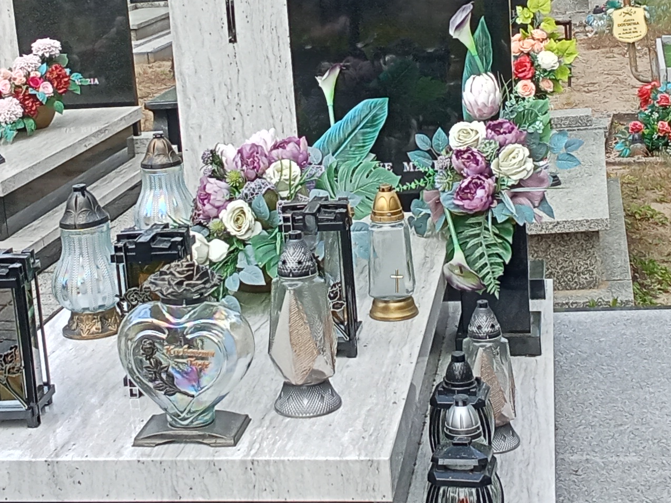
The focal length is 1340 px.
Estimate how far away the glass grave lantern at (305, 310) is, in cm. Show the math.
Edges: (291, 226), (309, 416)
Real size ≈ 35.6 cm
Apparent size = √((309 − 291)² + (416 − 226)²) = 191 px
Depth = focal length × real size ÷ apparent size = 1340 × 35.6 ÷ 191 = 249.8 cm
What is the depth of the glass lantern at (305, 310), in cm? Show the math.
Edges: (292, 224), (309, 416)
Real size ≈ 35.9 cm
Apparent size = √((309 − 292)² + (416 − 224)²) = 193 px
Depth = focal length × real size ÷ apparent size = 1340 × 35.9 ÷ 193 = 249.3 cm
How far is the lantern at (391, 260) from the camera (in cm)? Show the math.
Edges: (391, 186), (391, 321)
Real size ≈ 30.5 cm
Apparent size = 321 − 186 = 135 px
Depth = focal length × real size ÷ apparent size = 1340 × 30.5 ÷ 135 = 302.7 cm
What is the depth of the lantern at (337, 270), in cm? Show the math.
Edges: (325, 197), (337, 353)
Real size ≈ 34.7 cm
Apparent size = √((337 − 325)² + (353 − 197)²) = 156 px
Depth = focal length × real size ÷ apparent size = 1340 × 34.7 ÷ 156 = 298.1 cm
